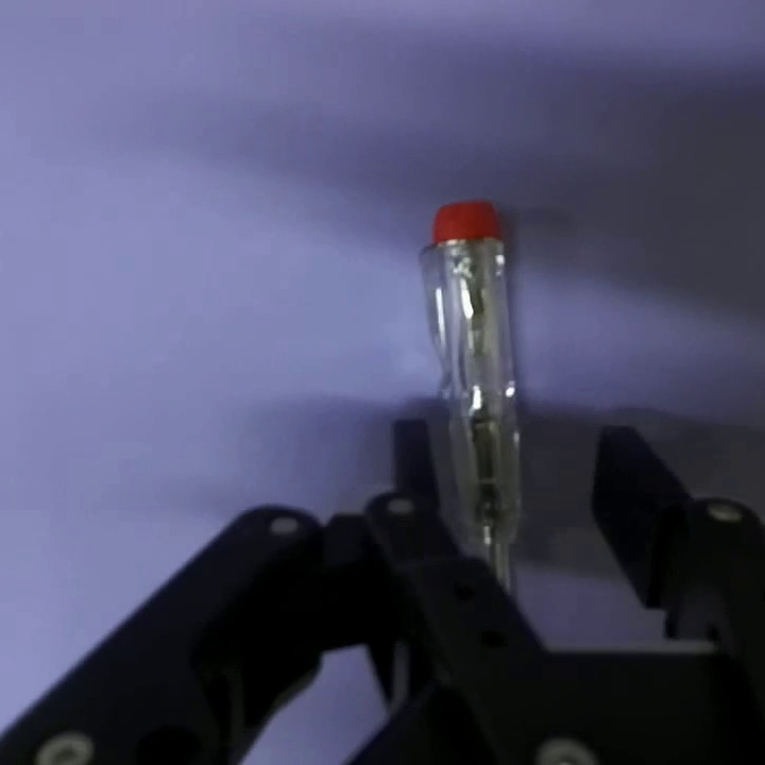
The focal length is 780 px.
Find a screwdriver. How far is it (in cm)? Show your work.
Pixel: (477, 351)
Opposite edges: (443, 399), (515, 394)
Apparent size = √((515 − 443)² + (399 − 394)²) = 72 px
Physical size ≈ 1.7 cm
Depth = focal length × physical size ÷ apparent size = 780 × 1.7 ÷ 72 = 18.4 cm
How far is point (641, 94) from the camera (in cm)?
18.7
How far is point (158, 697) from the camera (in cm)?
8.5
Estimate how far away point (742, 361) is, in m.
0.188
